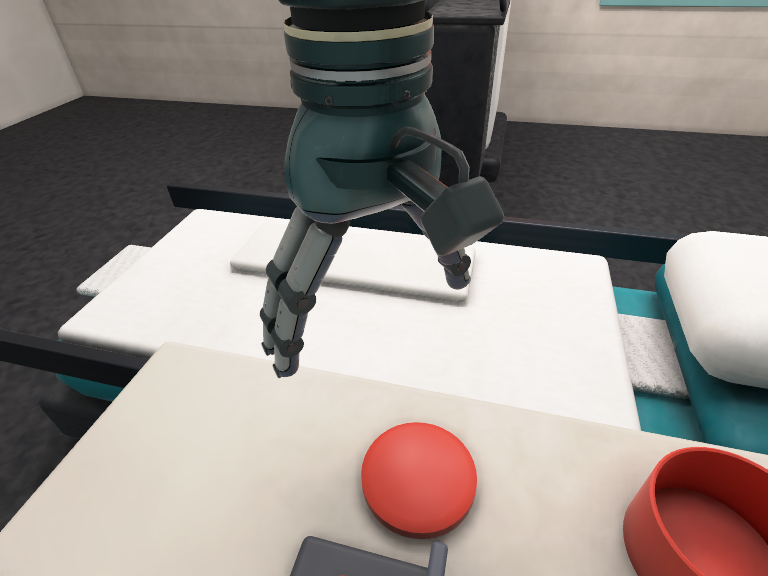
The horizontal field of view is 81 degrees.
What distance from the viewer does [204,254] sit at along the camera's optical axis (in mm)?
1160

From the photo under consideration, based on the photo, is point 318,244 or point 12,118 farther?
point 12,118

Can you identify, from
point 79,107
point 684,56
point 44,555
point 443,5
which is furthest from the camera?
point 79,107

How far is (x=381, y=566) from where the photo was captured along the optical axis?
29.9 cm

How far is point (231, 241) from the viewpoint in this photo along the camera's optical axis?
120.3 centimetres

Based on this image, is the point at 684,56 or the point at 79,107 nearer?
the point at 684,56

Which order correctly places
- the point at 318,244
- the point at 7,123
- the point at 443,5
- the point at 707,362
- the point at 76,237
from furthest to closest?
the point at 7,123
the point at 76,237
the point at 443,5
the point at 707,362
the point at 318,244

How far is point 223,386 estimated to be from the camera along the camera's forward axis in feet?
1.42

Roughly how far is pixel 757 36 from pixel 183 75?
3883 millimetres

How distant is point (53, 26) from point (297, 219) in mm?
4752

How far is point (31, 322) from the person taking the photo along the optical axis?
1.70 metres

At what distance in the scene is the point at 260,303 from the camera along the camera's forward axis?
3.298ft

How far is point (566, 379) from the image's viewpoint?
819 mm

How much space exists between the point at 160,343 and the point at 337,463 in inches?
27.21

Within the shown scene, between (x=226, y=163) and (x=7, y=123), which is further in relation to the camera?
(x=7, y=123)

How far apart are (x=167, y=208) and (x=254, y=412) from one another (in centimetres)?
224.7

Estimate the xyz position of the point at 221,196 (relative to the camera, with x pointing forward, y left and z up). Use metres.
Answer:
(1.409, 0.510, 0.287)

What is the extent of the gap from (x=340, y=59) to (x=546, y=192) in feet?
7.89

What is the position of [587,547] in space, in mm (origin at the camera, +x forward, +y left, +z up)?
(315, -143, -182)

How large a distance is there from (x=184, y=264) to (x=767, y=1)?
3265 millimetres

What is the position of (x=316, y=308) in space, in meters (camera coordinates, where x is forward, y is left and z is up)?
(0.987, 0.148, -0.045)

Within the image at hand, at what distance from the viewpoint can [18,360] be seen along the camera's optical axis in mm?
952

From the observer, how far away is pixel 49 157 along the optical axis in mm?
2909
